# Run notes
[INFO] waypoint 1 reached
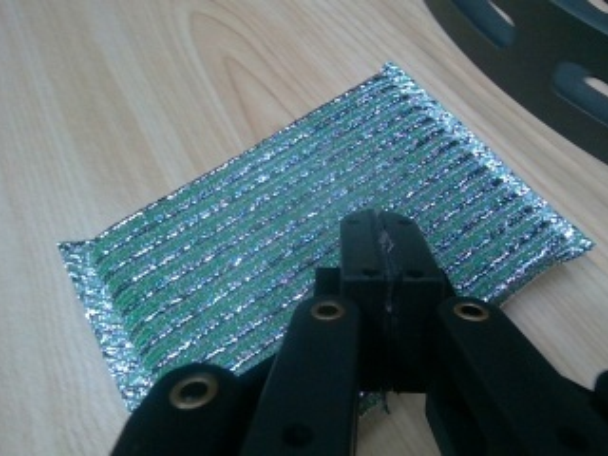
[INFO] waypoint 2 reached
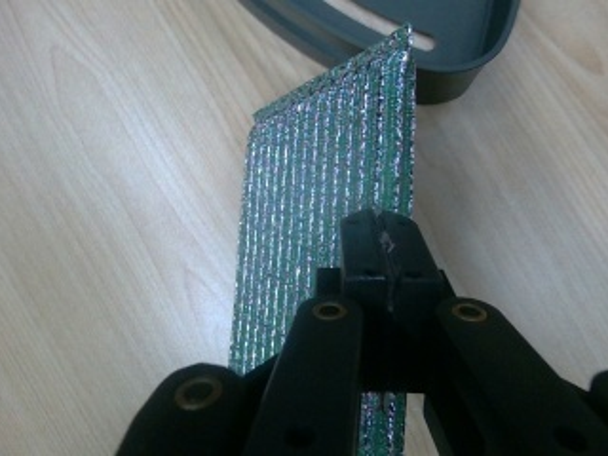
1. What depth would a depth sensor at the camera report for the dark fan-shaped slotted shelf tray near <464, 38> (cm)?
19.5 centimeters
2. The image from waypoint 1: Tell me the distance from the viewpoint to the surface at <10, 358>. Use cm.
12.8 centimeters
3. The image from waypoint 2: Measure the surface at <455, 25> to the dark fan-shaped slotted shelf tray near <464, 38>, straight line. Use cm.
0.8 centimeters
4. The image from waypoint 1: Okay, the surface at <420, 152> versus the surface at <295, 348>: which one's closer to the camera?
the surface at <295, 348>
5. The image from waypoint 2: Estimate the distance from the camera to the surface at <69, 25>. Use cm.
20.9 centimeters
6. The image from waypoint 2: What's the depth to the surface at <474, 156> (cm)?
19.5 centimeters
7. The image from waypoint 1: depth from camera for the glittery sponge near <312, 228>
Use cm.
12.0 centimeters
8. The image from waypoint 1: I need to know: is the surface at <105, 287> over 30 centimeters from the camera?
no
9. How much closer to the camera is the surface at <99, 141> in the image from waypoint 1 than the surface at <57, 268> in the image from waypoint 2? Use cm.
4.2 centimeters
